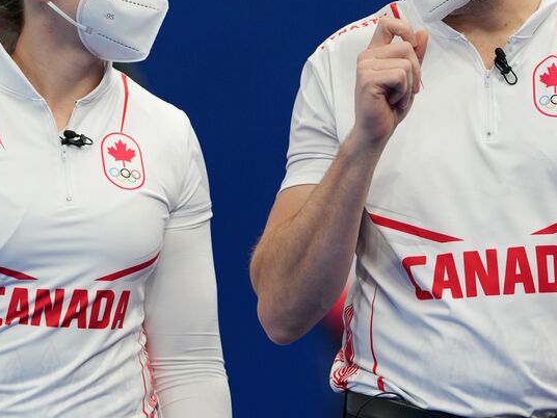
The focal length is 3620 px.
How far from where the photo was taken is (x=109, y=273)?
17.4 ft

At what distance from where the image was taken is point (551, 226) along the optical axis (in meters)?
5.41

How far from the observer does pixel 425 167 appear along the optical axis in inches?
215

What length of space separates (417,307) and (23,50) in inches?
29.5

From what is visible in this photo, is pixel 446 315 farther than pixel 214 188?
No

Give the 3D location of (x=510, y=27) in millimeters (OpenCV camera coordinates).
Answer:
(365, -285, 5687)

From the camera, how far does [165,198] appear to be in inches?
215

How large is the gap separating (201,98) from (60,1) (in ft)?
25.7

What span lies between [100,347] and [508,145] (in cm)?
69

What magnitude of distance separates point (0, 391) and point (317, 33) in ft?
26.5

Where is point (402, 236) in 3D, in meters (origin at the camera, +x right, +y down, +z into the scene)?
(0.19, 0.04, 5.44)

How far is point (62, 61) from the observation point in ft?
18.4

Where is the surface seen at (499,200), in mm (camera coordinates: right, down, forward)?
(329, -13, 5402)

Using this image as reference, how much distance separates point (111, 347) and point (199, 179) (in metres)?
0.40

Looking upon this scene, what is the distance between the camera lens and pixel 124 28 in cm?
555

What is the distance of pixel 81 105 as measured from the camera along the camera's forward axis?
5.53 meters

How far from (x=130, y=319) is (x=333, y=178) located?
384 mm

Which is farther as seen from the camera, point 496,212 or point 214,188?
point 214,188

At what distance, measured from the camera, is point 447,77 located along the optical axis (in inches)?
220

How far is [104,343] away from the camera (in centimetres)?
532
